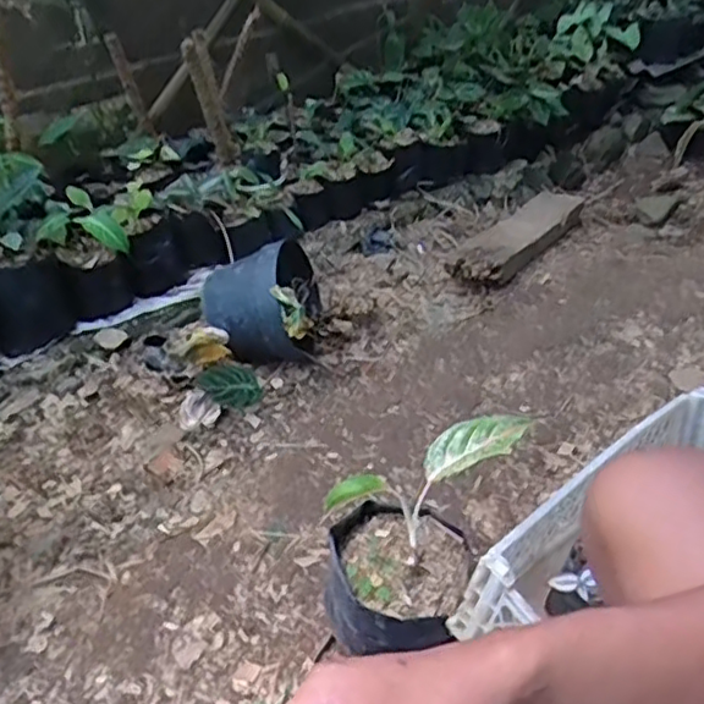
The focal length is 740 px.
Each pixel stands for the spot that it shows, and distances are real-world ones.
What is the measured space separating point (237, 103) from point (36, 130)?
0.54 metres

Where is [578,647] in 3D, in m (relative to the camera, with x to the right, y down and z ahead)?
(0.108, 0.140, 0.350)

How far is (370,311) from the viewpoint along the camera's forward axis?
57.20 inches

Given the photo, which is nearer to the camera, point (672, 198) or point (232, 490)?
point (232, 490)

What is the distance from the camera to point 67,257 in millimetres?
1391

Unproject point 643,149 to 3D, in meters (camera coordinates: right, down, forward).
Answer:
(0.940, -0.652, 2.377)

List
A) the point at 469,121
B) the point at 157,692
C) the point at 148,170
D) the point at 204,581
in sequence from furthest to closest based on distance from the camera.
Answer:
1. the point at 469,121
2. the point at 148,170
3. the point at 204,581
4. the point at 157,692

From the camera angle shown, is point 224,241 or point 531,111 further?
point 531,111

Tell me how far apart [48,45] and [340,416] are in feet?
4.26

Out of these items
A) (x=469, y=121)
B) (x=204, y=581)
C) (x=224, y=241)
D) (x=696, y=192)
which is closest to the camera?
(x=204, y=581)

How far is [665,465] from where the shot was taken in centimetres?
48.2

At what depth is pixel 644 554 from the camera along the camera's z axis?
47.4cm

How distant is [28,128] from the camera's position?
1931 mm

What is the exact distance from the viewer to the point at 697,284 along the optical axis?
1.47m

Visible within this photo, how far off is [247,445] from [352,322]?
1.171 ft

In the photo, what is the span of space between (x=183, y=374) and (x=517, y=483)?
0.59 meters

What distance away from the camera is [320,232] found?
168.4 centimetres

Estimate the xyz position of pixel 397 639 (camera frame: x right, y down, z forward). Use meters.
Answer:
(0.047, 0.293, 0.750)

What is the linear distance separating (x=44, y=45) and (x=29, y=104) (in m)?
0.17

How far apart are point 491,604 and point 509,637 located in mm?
357

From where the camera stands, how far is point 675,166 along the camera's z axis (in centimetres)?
232.3

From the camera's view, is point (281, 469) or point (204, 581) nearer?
point (204, 581)

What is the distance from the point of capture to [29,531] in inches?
41.27
